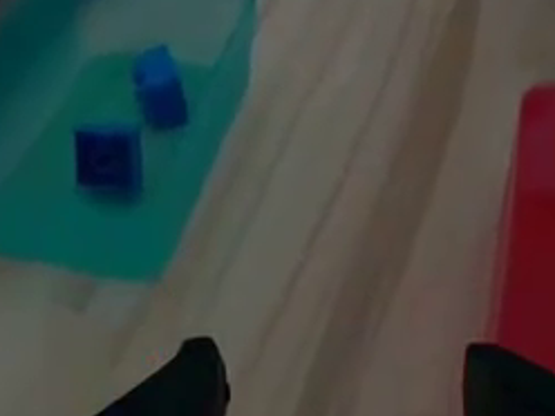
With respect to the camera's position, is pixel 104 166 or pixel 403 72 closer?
pixel 104 166

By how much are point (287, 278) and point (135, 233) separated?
83 millimetres

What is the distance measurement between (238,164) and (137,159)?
58 mm

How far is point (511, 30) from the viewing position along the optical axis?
0.489m

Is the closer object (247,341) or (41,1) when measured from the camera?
(247,341)

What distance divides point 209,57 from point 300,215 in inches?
5.08

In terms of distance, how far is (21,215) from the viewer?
33.3 centimetres

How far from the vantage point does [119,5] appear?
452 mm

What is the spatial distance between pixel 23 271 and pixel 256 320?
124mm

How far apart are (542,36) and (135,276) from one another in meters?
0.312

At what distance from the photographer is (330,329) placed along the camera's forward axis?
0.347 meters

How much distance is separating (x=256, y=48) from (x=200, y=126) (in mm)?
134

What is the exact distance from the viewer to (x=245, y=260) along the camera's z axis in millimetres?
374

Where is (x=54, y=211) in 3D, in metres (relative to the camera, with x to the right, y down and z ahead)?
(-0.098, 0.002, 0.323)

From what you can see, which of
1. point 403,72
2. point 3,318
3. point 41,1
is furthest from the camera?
point 403,72

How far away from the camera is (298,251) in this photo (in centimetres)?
37.7

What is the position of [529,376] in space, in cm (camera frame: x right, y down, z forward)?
(3.2, 2.2, 9.0)

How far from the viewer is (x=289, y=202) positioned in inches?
15.69

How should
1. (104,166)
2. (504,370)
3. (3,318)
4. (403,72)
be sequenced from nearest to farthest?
(504,370)
(3,318)
(104,166)
(403,72)

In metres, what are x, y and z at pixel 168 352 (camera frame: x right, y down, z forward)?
(-0.051, 0.069, 0.341)

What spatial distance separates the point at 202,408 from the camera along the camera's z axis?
0.267ft

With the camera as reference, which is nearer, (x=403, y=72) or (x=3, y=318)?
(x=3, y=318)

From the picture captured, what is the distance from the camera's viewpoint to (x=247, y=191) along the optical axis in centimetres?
40.4
